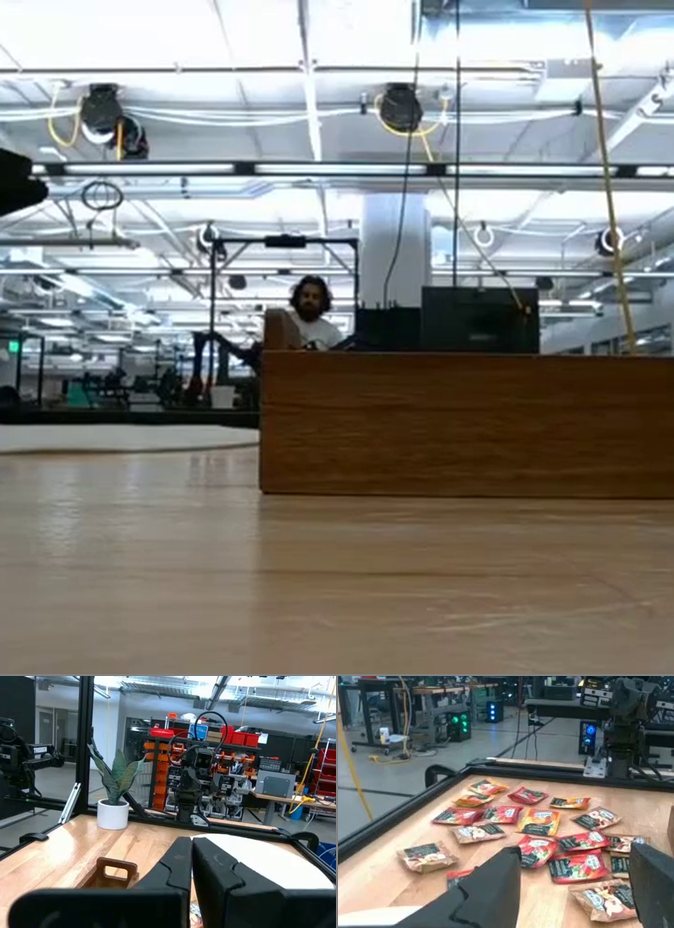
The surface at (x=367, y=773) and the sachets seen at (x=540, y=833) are 352.4 centimetres apart.
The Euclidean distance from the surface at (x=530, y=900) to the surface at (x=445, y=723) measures 496.6 centimetres.
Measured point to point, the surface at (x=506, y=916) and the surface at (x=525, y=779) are 69.8 centimetres apart.
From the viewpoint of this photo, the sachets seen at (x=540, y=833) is 51.2 centimetres away.
